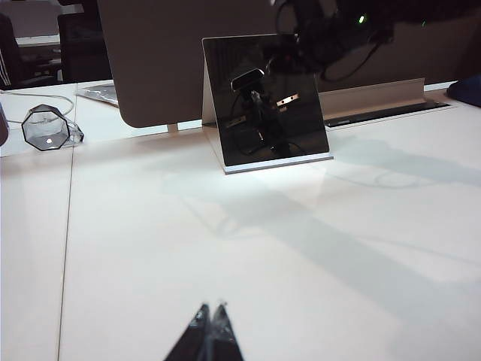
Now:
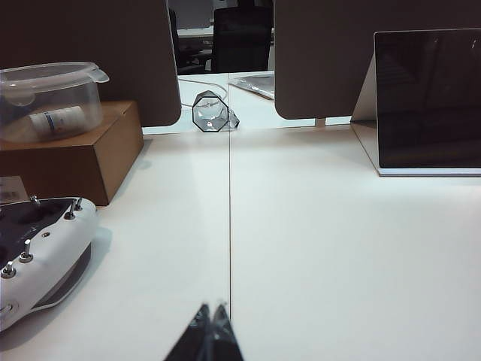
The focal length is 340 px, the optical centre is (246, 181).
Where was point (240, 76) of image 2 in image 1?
[89, 85]
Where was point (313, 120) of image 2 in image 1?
[165, 126]
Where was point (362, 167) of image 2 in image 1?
[210, 167]
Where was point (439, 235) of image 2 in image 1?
[271, 219]
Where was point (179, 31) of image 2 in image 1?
[20, 39]
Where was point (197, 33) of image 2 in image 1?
[44, 41]
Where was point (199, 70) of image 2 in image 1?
[49, 81]
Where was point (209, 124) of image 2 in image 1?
[49, 141]
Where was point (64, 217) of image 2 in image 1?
out of view
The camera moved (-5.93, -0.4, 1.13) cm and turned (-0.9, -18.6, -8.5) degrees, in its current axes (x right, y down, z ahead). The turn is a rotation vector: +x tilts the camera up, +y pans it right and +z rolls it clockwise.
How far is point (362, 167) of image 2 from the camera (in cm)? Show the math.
Same point in image 1: (210, 167)
Lens distortion: small
With the camera's turn undone = (210, 167) rotated by (0.9, 18.6, 8.5) degrees = (324, 164)
Shift in x = 324 - 362 = -38 px
Pixels from centre = 324 - 246 = 78 px
Depth = (focal length * move right - pixels from centre * move ahead) / shift = (340 * (-5.93) - 78 * 1.13) / (-38) = (-2016.2 - 88.14) / (-38) = -2104.34 / (-38) = 55.4 cm
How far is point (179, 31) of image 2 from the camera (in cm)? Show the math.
Same point in image 1: (20, 39)
Lens distortion: small
With the camera's turn undone = (20, 39) rotated by (0.9, 18.6, 8.5) degrees = (173, 31)
Shift in x = 173 - 179 = -6 px, too small to triangulate
Depth ≈ 345.7 cm
